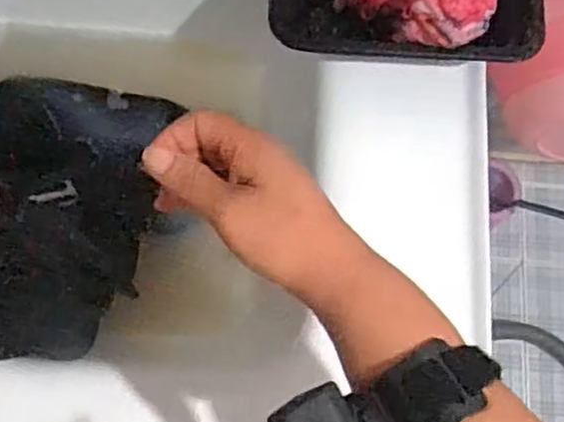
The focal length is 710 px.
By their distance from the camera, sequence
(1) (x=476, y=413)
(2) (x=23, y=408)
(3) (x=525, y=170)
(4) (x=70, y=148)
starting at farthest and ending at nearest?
1. (3) (x=525, y=170)
2. (4) (x=70, y=148)
3. (2) (x=23, y=408)
4. (1) (x=476, y=413)

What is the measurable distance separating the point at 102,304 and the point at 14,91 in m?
0.204

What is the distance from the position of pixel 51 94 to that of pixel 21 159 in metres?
0.064

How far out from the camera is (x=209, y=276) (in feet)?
1.998

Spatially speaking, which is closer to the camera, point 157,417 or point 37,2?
point 157,417

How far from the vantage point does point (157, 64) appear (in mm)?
635

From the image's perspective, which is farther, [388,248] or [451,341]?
[388,248]

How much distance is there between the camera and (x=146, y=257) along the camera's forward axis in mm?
596

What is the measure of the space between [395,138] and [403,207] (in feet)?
0.180

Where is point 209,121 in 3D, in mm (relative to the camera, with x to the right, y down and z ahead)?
(-39, -47, 374)

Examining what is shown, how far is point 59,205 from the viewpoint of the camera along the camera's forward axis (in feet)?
1.936

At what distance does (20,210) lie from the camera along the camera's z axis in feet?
1.902

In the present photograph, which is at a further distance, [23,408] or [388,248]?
[388,248]

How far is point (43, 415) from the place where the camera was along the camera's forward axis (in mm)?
480

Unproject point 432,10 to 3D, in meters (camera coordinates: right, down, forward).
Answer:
(0.101, -0.136, 0.484)

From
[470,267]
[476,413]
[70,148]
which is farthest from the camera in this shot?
[70,148]

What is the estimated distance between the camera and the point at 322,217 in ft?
1.143

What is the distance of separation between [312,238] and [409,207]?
0.225m

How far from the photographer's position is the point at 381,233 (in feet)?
1.818

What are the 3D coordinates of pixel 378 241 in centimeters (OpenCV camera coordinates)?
(7.4, 2.4, 55.4)

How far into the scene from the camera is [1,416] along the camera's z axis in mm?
475

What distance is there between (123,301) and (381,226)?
21.7cm

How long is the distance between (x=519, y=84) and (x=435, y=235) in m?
0.390
